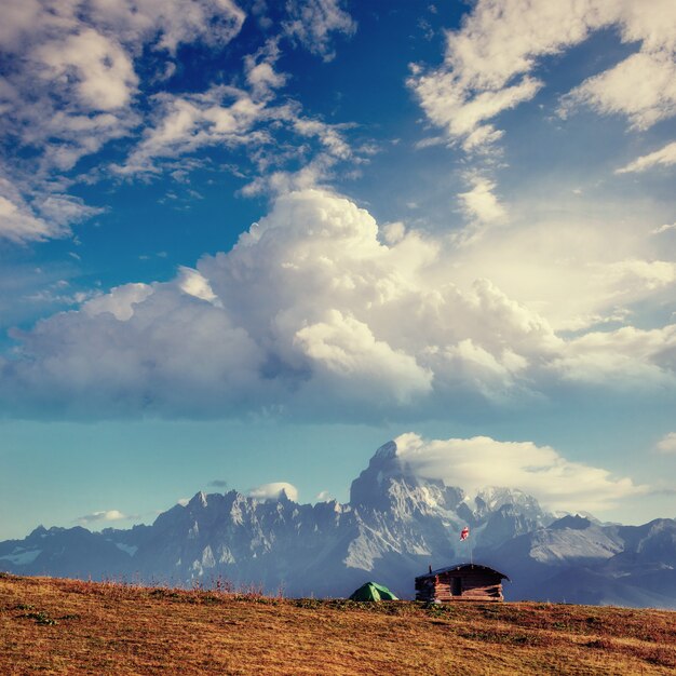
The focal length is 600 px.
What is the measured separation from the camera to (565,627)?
5169cm

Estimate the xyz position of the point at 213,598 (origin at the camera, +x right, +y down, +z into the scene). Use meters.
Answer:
(-10.26, 21.44, 49.66)

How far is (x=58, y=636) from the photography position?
33.2m

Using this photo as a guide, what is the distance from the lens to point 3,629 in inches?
1330

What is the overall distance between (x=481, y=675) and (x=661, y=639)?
82.0 feet

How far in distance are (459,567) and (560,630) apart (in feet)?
87.8

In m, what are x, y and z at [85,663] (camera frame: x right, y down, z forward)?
(-11.87, 15.33, 28.44)

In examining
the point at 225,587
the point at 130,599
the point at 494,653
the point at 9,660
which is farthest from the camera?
the point at 225,587

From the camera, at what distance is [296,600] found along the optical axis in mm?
54750

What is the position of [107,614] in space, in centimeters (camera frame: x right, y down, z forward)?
(-1514, 1819, 3966)

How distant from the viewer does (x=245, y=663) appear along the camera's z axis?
30.4 m

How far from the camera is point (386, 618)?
163 feet

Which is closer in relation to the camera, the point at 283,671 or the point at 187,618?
the point at 283,671

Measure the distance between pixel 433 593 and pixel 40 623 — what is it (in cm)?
5020

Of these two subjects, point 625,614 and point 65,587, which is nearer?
point 65,587

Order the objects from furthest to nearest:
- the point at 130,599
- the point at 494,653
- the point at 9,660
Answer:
the point at 130,599 > the point at 494,653 > the point at 9,660

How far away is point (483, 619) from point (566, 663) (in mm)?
17197

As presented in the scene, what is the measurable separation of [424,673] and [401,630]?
12908mm

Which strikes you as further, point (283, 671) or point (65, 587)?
point (65, 587)

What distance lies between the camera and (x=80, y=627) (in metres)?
35.5

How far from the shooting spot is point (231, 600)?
50.1 metres

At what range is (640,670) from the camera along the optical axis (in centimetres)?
3712

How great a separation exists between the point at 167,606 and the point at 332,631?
12.6 metres
